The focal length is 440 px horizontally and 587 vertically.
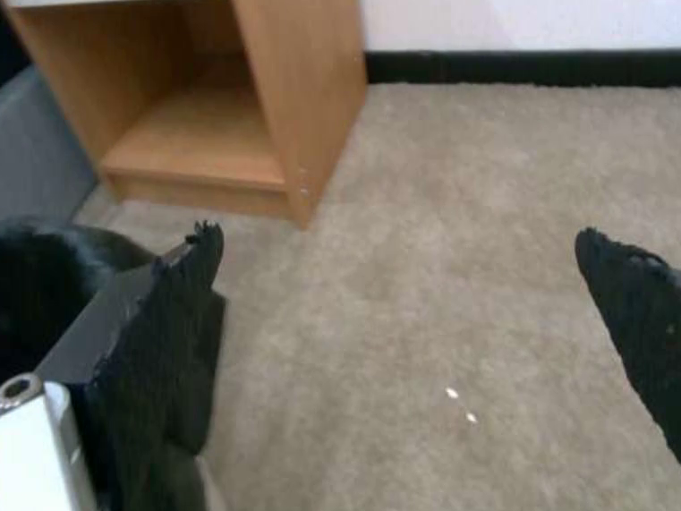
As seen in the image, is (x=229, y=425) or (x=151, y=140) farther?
(x=151, y=140)

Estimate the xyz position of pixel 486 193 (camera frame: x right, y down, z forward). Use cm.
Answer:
(21.4, -6.8, 62.1)

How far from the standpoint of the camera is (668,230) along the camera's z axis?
0.513 m

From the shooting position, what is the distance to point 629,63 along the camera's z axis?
2.165ft

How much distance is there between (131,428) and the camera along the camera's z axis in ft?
0.274

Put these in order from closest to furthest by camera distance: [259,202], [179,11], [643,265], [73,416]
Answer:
[73,416]
[643,265]
[259,202]
[179,11]

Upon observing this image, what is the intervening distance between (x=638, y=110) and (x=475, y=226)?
12.31 inches

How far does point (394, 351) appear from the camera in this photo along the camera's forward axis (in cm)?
51.2

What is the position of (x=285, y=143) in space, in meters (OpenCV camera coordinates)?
(-0.073, -0.113, 0.589)

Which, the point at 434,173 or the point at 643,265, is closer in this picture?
the point at 643,265

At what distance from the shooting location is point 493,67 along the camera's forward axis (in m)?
0.743

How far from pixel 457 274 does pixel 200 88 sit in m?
0.571

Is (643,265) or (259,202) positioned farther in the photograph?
(259,202)

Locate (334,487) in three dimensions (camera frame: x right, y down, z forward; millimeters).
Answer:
(-5, 172, 435)

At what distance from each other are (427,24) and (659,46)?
0.368 meters

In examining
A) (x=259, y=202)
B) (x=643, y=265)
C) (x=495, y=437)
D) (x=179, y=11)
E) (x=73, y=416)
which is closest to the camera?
(x=73, y=416)

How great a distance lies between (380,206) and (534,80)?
13.05 inches

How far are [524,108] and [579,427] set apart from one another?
43.4cm

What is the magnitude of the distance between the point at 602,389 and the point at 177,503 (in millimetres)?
397

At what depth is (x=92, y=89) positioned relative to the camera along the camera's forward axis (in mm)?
740

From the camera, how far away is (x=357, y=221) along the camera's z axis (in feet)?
2.129

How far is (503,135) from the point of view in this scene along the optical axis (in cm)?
68.0

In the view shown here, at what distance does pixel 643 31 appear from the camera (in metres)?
0.636
